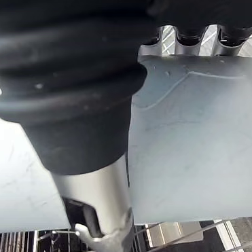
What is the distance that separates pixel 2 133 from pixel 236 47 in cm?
11.7

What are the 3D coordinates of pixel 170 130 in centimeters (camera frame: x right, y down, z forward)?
(1.9, 0.2, 8.5)

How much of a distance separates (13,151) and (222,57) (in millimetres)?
102

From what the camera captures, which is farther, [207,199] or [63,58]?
[207,199]

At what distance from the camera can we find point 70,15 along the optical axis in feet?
0.144

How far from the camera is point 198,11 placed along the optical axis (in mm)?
59

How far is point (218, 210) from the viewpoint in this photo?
0.289ft

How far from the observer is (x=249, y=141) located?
3.40 inches

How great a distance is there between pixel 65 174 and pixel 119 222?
0.029 m

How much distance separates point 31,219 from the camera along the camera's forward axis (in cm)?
9.4

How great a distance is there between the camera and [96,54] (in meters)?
0.047

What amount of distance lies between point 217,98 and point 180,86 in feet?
0.056

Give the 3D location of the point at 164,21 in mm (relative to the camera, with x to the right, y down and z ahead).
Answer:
(11, -31, 60)

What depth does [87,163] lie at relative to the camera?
0.201 ft

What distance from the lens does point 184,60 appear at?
3.69 inches

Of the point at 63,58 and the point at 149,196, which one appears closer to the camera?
the point at 63,58

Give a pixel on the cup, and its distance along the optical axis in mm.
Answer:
(213, 146), 86 mm
